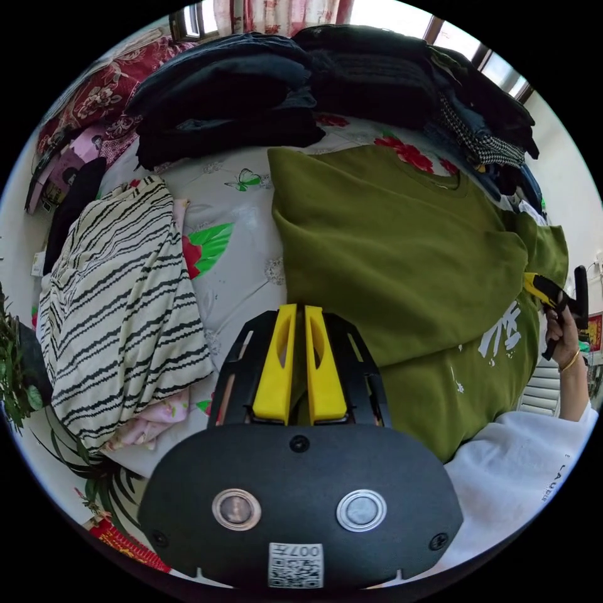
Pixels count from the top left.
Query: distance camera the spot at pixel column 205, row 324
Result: approx. 7.4 inches
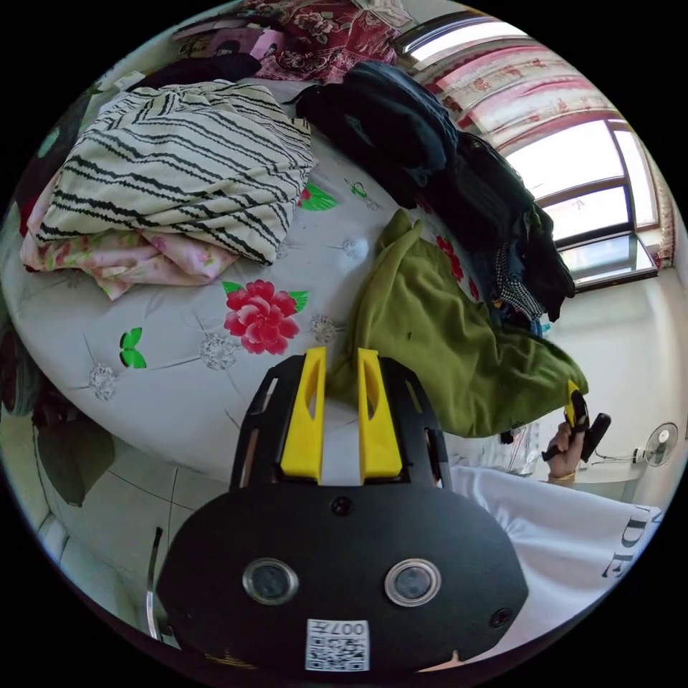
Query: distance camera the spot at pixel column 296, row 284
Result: approx. 9.0 inches
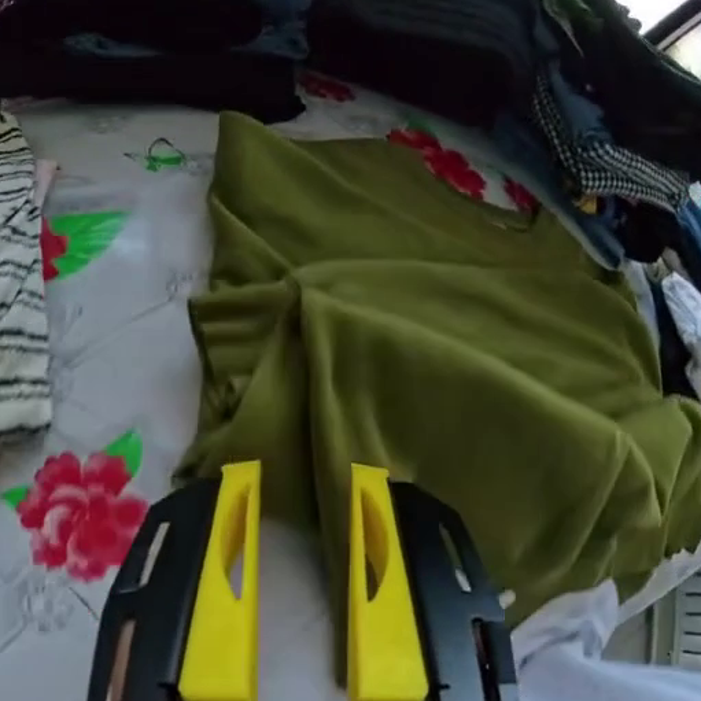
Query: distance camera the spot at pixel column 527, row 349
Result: approx. 14.2 inches
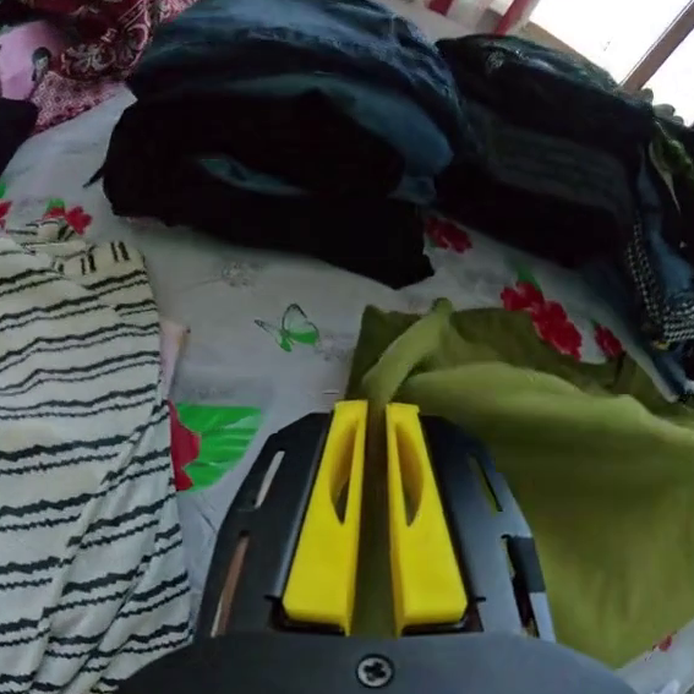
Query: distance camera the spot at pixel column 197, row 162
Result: approx. 12.2 inches
